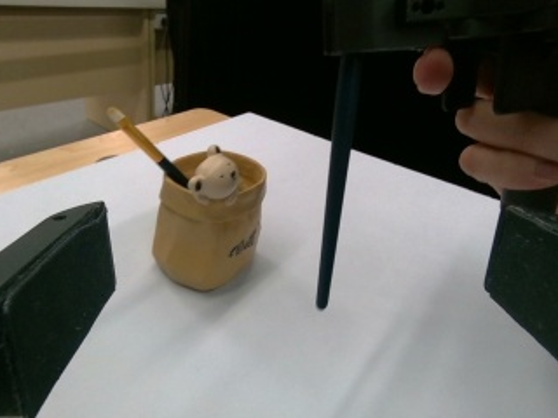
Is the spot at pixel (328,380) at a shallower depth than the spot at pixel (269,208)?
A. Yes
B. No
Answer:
A. Yes
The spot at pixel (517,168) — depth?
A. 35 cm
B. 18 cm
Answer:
B. 18 cm
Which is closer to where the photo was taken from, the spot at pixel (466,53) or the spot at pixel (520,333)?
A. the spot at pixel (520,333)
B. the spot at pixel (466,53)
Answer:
B. the spot at pixel (466,53)
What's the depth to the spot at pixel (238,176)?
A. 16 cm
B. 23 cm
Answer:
B. 23 cm
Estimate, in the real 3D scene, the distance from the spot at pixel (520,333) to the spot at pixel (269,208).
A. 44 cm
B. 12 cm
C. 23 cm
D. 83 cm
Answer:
C. 23 cm
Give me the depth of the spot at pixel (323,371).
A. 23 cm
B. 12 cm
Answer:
A. 23 cm
